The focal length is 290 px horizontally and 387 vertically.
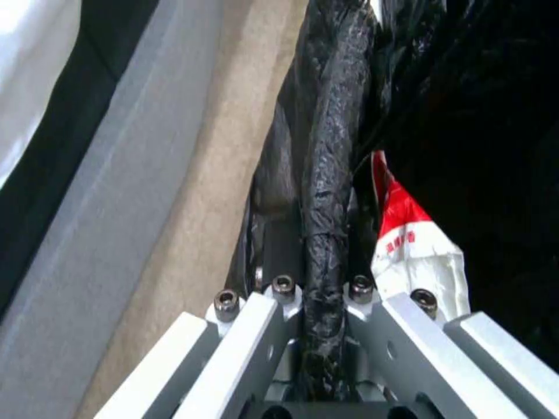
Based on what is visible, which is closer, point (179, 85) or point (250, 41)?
point (179, 85)

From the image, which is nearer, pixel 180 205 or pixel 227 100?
pixel 180 205

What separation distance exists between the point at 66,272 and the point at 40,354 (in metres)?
0.080

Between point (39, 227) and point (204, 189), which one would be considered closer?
point (39, 227)

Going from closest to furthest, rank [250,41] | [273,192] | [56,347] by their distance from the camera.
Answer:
1. [273,192]
2. [56,347]
3. [250,41]

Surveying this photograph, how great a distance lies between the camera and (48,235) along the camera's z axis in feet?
1.111

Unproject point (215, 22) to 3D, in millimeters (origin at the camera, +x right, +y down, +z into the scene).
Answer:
(-154, -335, 665)

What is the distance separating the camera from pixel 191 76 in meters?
0.557

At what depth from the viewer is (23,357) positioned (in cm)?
33.0

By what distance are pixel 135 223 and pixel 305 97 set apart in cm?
42.1

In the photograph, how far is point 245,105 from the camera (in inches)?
25.18

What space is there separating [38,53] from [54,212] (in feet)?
0.519

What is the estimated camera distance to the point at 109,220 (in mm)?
408

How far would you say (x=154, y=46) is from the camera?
459mm

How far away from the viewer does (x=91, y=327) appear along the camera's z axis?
1.395 ft

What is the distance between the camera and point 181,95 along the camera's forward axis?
0.528 m

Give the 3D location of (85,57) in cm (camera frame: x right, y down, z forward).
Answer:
(-24.0, -14.3, 34.6)

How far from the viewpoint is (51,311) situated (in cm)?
35.1

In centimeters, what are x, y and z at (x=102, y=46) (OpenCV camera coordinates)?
(-23.4, -16.4, 37.1)

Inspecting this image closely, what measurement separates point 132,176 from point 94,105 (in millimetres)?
90

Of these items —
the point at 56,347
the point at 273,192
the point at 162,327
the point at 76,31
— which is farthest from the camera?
the point at 162,327

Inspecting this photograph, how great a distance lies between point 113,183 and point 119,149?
0.119 feet

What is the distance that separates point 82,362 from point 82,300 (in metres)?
0.086
